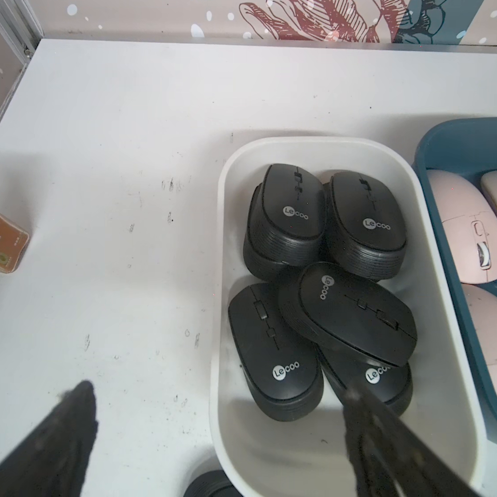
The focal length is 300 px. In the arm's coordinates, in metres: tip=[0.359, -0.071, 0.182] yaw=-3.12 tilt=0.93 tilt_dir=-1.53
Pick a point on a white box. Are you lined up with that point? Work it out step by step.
White box: pixel (221, 241)
Going straight down, the gripper lands at: (221, 389)
Gap right in the image ≈ 0.002 m
Gap up in the image ≈ 0.094 m
Image right, in the arm's axes = (cos(yaw), sin(yaw)) = (cos(-3.12), sin(-3.12)) = (-1.000, -0.022)
Image up, in the arm's axes = (-sin(yaw), cos(yaw)) = (0.022, -1.000)
Move = gap right × image right + gap up × image up = 0.002 × (-1.000, -0.022) + 0.094 × (0.022, -1.000) = (0.000, -0.094) m
Target = tip + move = (0.359, -0.071) + (0.000, -0.094) = (0.359, -0.165) m
Length of the move = √(0.000² + (-0.094)²) = 0.094 m
Lined up (within 0.02 m)? 0.094 ≥ 0.02, so no
